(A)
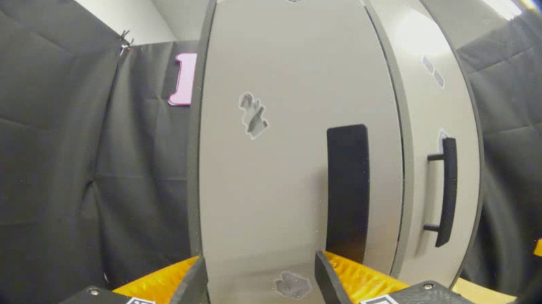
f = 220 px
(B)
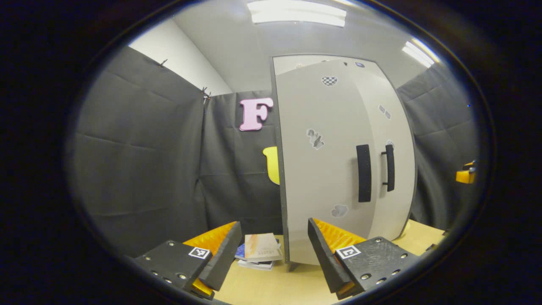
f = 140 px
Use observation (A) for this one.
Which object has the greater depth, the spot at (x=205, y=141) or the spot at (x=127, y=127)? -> the spot at (x=127, y=127)
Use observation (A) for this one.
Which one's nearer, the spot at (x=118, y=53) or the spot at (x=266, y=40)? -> the spot at (x=266, y=40)
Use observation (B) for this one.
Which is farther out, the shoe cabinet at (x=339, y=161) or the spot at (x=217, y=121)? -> the spot at (x=217, y=121)
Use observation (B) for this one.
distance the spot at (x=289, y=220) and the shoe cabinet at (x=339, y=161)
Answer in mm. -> 272 millimetres
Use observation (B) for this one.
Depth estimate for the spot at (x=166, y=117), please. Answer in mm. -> 709 millimetres
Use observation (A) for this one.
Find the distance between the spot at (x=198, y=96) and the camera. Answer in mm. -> 344 millimetres
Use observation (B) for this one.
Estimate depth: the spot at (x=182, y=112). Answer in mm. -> 885 millimetres
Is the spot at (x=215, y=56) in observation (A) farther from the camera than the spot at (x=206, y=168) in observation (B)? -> no
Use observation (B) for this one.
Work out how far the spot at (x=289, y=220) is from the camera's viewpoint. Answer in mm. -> 402 millimetres
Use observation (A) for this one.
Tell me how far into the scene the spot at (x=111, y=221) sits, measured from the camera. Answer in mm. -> 756 millimetres
